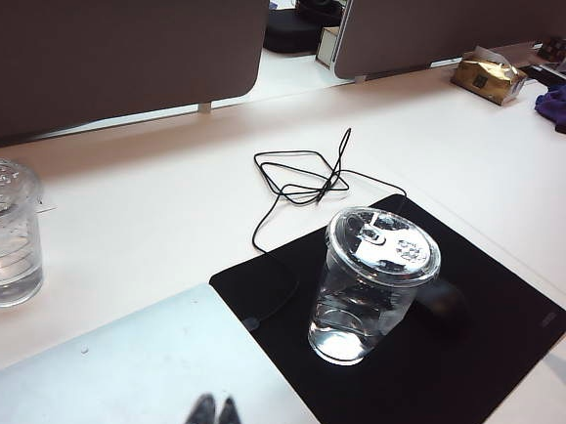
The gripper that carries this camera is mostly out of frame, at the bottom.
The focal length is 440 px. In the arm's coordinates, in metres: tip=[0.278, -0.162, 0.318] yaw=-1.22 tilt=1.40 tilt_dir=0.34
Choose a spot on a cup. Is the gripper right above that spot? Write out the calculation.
Cup: at (382, 256)
Spot straight below the gripper: below the image
Gap right in the image ≈ 0.120 m
Gap up in the image ≈ 0.218 m
Image right, in the arm's axes = (cos(yaw), sin(yaw)) = (cos(-1.22), sin(-1.22)) = (0.344, -0.939)
Image up, in the arm's axes = (-sin(yaw), cos(yaw)) = (0.939, 0.344)
Move = gap right × image right + gap up × image up = 0.120 × (0.344, -0.939) + 0.218 × (0.939, 0.344) = (0.246, -0.038) m
Target = tip + move = (0.278, -0.162) + (0.246, -0.038) = (0.524, -0.200) m
Length of the move = √(0.246² + (-0.038)²) = 0.249 m
Lined up (within 0.02 m)? 0.249 ≥ 0.02, so no
